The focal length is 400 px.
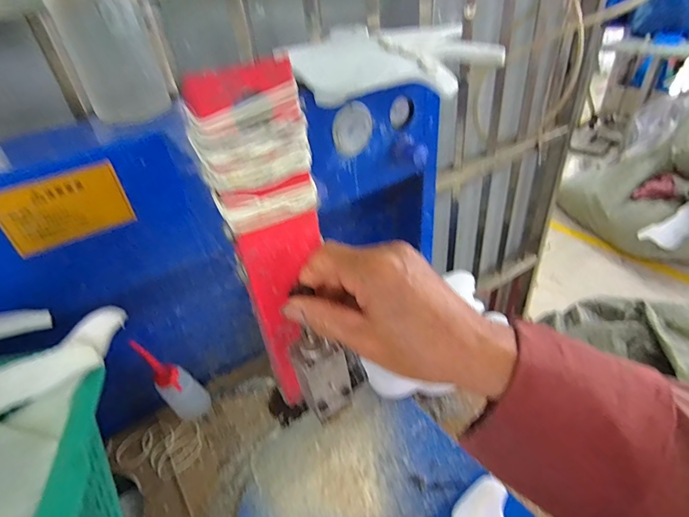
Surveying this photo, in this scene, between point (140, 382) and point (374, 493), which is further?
point (140, 382)

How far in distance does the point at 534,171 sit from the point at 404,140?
23.77 inches

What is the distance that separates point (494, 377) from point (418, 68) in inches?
12.67

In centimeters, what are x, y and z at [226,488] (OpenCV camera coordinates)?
(-16.2, 31.4, 54.1)

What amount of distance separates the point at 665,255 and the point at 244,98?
2.002m

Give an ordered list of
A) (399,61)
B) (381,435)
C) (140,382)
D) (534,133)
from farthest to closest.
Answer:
(534,133), (140,382), (381,435), (399,61)

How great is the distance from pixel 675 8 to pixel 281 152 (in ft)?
8.474

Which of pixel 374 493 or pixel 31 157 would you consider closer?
pixel 31 157

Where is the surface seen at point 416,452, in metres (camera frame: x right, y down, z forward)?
(0.100, 0.267, 0.547)

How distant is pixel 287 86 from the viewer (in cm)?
22.5

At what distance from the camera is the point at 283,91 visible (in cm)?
22.5

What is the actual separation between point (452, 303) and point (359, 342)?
6.2cm

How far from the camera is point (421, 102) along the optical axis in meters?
0.538

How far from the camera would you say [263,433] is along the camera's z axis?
0.599 meters

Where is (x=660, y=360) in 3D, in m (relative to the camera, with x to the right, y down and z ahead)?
(0.643, 0.207, 0.806)

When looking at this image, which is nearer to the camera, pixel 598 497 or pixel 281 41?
pixel 598 497

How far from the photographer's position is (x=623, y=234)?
5.663 feet

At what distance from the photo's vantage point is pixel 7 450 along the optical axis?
1.005 ft

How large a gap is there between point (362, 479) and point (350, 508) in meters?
0.038

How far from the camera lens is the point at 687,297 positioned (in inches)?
62.65

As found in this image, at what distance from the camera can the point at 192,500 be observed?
1.747 ft

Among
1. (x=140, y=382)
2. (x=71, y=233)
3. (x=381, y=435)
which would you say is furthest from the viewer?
(x=140, y=382)

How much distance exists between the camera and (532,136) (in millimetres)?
911
